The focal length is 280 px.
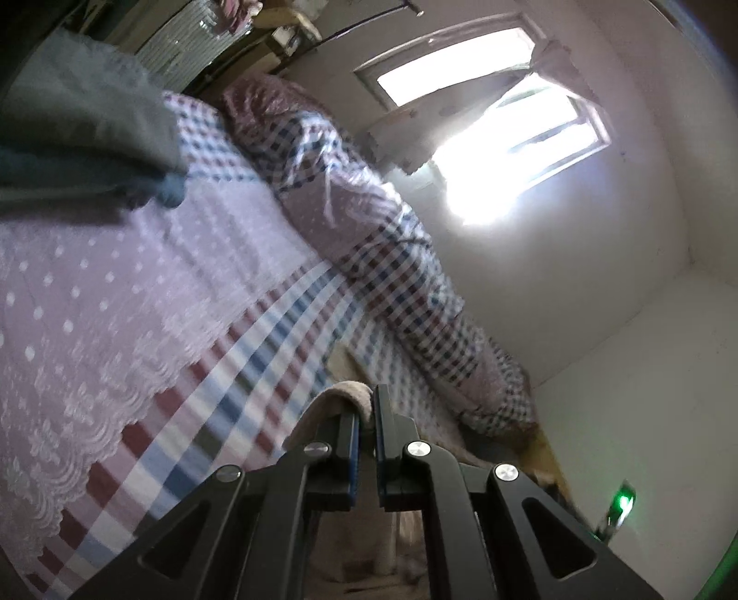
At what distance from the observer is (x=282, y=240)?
1.883 feet

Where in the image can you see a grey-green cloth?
[88, 139]

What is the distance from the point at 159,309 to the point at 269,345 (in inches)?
6.86

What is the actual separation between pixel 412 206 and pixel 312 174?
67.1 centimetres

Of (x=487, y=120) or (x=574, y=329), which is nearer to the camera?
(x=487, y=120)

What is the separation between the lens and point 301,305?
1.682 ft

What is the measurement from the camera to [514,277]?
4.378 ft

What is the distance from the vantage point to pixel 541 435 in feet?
4.051

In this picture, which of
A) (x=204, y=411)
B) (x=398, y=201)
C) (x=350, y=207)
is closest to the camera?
(x=204, y=411)

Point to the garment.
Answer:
(344, 393)

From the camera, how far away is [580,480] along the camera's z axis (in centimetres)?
90.2

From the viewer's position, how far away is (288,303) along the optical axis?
0.476 m

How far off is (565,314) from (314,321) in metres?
1.556

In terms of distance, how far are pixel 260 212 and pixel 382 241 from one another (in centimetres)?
36.2

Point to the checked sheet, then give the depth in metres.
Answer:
[240,365], 0.302 metres

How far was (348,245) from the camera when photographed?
2.479 ft

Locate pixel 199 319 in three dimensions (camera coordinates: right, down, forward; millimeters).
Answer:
(-179, -1, 273)

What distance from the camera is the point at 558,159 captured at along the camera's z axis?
111.8 cm

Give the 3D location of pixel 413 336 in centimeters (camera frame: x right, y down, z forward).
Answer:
(16.2, 5.3, 91.5)

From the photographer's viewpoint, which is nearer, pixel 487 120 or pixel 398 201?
pixel 398 201
